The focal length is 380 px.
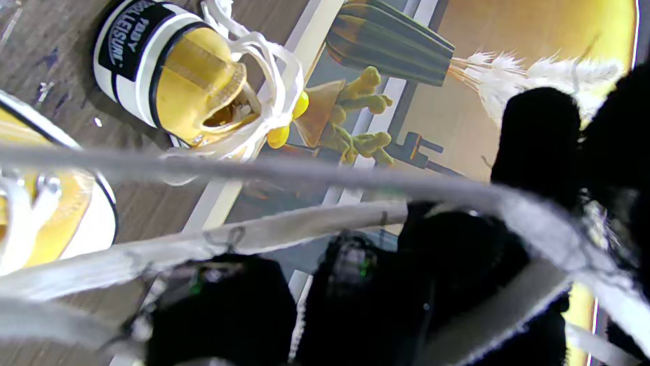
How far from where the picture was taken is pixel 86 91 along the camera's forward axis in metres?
0.198

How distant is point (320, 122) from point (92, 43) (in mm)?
392

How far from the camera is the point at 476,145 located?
555mm

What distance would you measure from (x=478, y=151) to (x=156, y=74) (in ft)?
1.549

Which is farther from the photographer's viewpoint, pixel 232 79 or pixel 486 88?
pixel 486 88

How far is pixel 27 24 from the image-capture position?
15.1cm

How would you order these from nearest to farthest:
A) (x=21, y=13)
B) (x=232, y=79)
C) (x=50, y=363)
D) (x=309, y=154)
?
(x=21, y=13) < (x=232, y=79) < (x=50, y=363) < (x=309, y=154)

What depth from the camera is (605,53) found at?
0.618 metres

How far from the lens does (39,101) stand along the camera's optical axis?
17.1 centimetres

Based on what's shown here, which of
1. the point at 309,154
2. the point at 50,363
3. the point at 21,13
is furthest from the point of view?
the point at 309,154

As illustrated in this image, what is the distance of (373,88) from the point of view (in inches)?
23.20

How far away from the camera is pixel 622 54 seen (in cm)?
61.7

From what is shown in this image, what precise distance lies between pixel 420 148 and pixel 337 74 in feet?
0.566

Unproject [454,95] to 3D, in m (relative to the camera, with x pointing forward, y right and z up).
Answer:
(0.584, 0.204, 0.137)

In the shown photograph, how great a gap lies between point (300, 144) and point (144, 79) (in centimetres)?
36.6

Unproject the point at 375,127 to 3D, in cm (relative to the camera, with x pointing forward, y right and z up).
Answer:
(56.5, 7.7, 8.2)

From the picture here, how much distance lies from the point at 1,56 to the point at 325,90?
466 mm

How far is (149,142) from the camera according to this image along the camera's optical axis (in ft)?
0.927

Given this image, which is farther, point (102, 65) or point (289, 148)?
point (289, 148)

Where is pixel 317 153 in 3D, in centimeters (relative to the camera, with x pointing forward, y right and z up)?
(55.3, -0.8, 4.2)

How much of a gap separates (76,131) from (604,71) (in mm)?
737

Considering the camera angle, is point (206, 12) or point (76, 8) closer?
point (76, 8)

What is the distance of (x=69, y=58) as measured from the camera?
0.585 ft
